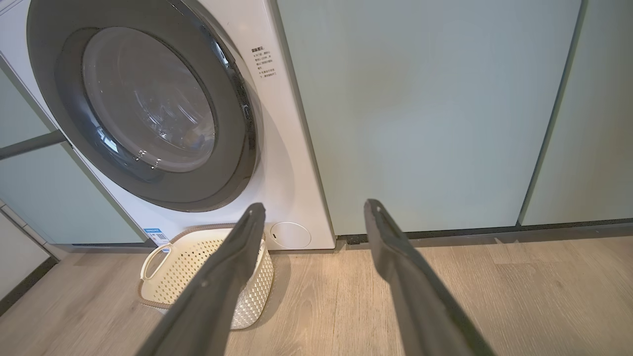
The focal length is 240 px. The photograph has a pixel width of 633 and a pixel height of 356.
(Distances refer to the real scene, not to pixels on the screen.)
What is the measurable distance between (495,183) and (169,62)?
2.137ft

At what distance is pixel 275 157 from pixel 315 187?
11.0cm

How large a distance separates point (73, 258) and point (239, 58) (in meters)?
1.200

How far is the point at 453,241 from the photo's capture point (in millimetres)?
625

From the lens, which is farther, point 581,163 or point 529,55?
point 581,163

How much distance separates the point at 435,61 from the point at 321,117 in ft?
0.656

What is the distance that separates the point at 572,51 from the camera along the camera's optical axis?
0.327 meters

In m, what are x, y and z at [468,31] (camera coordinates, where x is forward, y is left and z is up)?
(0.331, -0.219, 0.210)

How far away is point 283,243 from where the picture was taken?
67.1 centimetres

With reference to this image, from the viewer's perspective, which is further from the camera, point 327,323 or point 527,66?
point 327,323

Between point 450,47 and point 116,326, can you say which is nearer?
point 450,47

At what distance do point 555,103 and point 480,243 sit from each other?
376 mm

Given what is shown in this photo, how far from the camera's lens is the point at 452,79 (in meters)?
0.372

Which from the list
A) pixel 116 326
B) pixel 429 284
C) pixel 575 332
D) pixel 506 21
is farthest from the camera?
pixel 116 326

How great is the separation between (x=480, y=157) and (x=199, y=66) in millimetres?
522

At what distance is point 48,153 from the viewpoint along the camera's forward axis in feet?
1.963

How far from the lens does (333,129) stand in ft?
1.461

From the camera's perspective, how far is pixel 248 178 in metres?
0.492

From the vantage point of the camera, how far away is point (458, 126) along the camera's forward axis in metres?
0.415

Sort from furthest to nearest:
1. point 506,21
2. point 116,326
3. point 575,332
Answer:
point 116,326 > point 575,332 > point 506,21

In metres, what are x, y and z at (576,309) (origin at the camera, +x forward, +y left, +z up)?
(0.436, -0.516, -0.257)

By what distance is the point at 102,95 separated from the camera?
1.616 ft

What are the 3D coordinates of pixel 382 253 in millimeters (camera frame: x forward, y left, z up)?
(79, -22, -25)
